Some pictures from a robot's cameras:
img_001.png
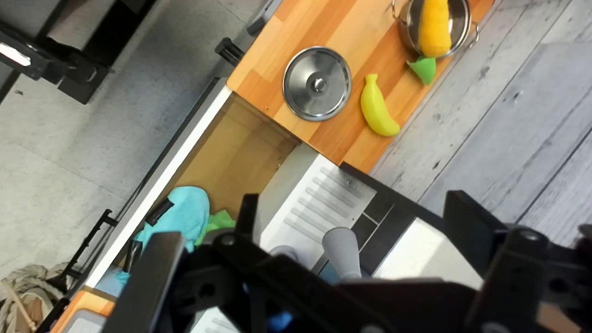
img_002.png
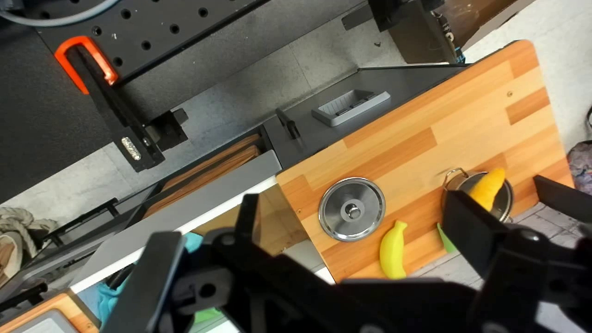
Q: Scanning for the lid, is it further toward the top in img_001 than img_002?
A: Yes
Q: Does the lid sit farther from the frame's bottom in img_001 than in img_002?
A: Yes
